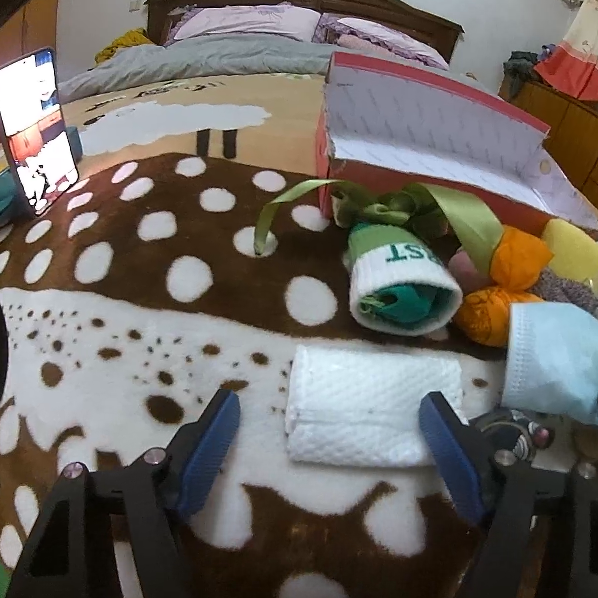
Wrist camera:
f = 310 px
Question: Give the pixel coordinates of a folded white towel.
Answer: [369, 408]

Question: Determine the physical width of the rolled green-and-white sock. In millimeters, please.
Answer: about 50 millimeters

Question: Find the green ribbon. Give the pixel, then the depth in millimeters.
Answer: [460, 217], 126 millimeters

